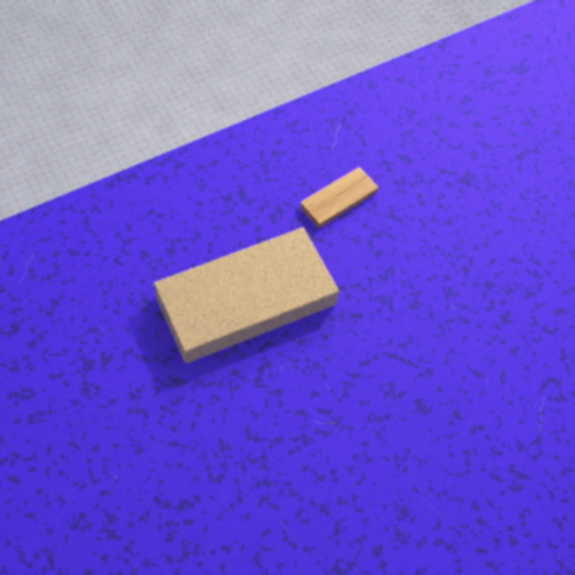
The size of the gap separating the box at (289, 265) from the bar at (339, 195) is 21 mm.
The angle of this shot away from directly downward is 29 degrees.
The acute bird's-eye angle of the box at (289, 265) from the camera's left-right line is 25 degrees.
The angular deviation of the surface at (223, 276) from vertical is 90 degrees.
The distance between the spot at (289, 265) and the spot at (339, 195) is 93 mm.
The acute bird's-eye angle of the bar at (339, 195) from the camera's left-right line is 37 degrees.
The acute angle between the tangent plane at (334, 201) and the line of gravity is 89 degrees.
